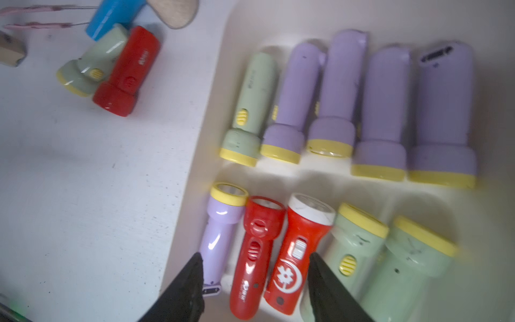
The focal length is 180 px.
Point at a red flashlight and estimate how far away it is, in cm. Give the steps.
Position in the image: (115, 94)
Endpoints: (108, 110), (153, 34)
Apparent size = √((153 − 108)² + (110 − 34)²) = 88 px
Real size ≈ 11.7 cm
Distance = focal length × real size / apparent size = 180 × 11.7 / 88 = 23.9 cm
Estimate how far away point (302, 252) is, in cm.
18.1
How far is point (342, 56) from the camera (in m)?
0.184
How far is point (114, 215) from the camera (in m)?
0.290
